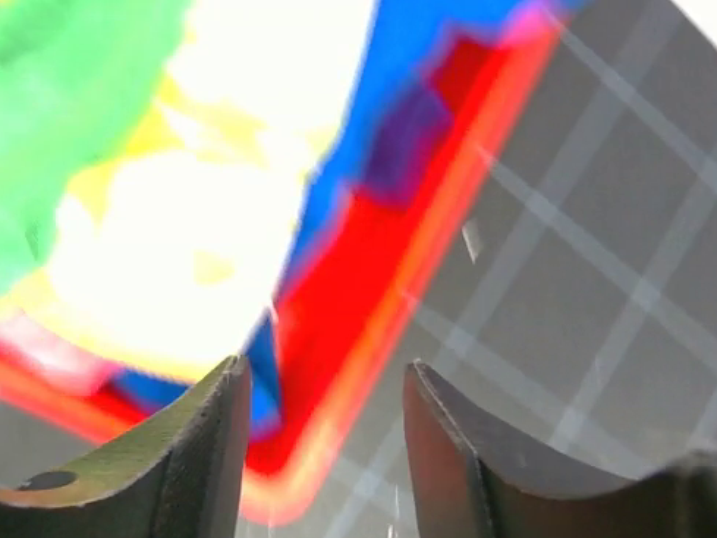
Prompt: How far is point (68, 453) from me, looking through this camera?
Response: 0.30m or so.

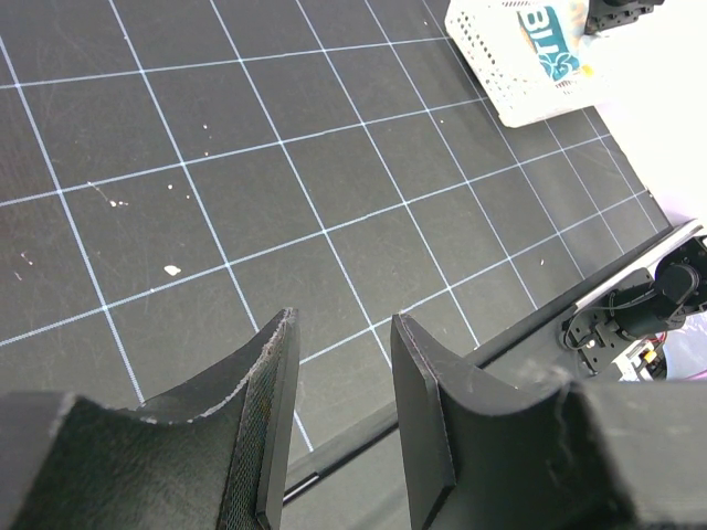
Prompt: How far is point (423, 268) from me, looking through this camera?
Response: 0.48m or so.

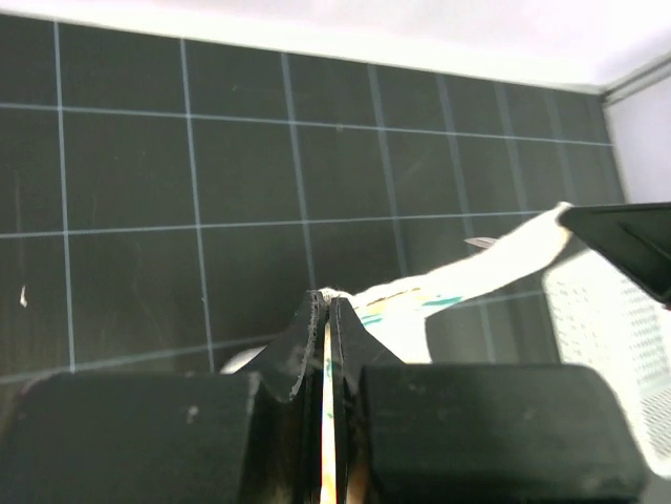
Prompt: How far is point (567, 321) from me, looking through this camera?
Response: 0.51m or so.

